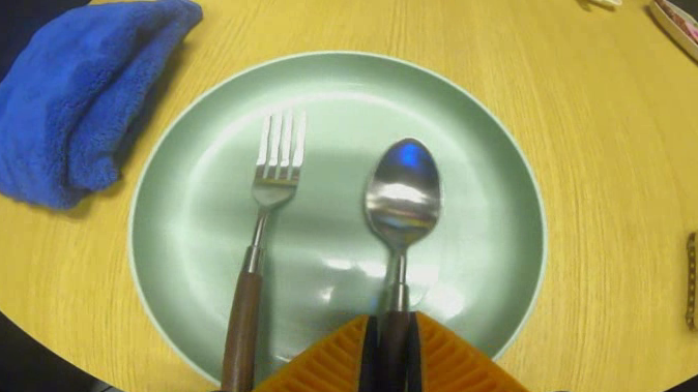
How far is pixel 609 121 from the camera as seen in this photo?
21.9 centimetres

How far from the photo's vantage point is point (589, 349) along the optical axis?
0.473 ft

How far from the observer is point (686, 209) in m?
0.184

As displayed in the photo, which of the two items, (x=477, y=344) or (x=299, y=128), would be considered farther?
(x=299, y=128)

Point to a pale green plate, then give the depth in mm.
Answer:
(223, 237), 166 mm

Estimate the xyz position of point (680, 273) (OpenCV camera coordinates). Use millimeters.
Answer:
(250, 74, 160)

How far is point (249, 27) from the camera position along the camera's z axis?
0.242 metres

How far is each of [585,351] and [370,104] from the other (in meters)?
0.216

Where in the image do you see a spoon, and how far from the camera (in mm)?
[403,201], 166 mm

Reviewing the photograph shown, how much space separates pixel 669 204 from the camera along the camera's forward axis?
186mm

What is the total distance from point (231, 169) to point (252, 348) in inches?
4.17

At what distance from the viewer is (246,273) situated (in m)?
0.146

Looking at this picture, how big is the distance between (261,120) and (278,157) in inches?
1.17

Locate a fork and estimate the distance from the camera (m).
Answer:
(264, 215), 0.168 m

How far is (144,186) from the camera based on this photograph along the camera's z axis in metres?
0.153

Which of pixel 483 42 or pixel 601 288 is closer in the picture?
pixel 601 288

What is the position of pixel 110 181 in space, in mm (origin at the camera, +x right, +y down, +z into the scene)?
(-144, -8, 166)

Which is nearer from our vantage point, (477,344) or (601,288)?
(477,344)

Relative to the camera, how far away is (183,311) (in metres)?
0.141

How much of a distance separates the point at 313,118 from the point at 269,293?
0.368 ft

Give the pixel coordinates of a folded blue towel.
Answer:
(74,96)
